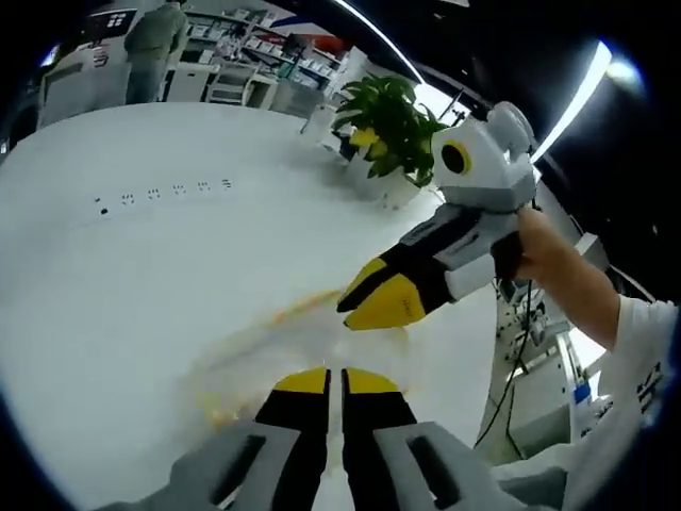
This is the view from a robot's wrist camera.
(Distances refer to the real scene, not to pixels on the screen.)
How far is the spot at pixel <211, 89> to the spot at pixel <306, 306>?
Approximately 287.9 centimetres.
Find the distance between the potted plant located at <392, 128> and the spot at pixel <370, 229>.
The distance is about 23.3 centimetres.
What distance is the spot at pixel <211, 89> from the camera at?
Roughly 169.8 centimetres.
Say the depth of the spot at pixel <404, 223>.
Roughly 62.1 centimetres from the viewpoint.
